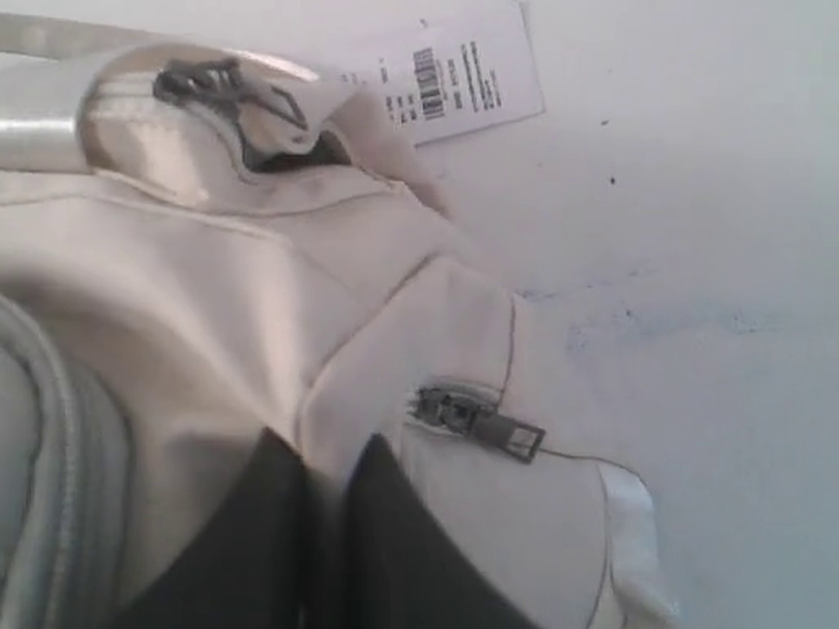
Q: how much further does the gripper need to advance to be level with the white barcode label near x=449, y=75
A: About 22.9 cm.
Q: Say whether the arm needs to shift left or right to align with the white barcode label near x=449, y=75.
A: Going by the photo, right.
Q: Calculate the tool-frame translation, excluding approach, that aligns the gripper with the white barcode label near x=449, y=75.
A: Move 5.3 cm to the right and 3.6 cm up.
